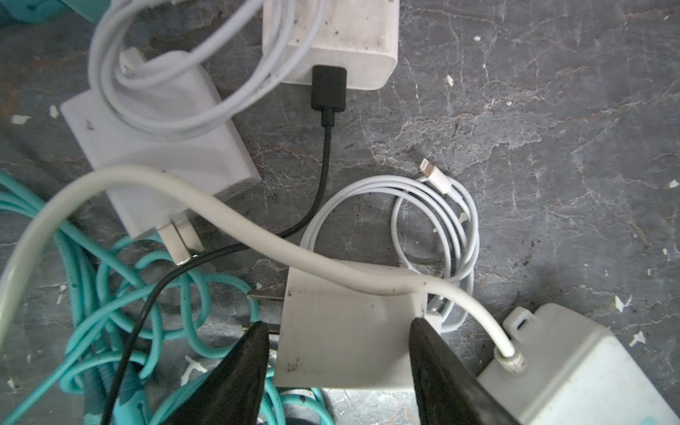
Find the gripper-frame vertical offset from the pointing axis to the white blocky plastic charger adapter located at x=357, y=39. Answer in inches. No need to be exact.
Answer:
4 in up
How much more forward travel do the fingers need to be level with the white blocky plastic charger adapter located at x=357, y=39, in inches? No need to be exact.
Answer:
2 in
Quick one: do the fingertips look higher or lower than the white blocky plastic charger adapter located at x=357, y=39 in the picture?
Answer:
Lower
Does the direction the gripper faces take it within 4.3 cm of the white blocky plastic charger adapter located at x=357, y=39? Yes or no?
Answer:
No
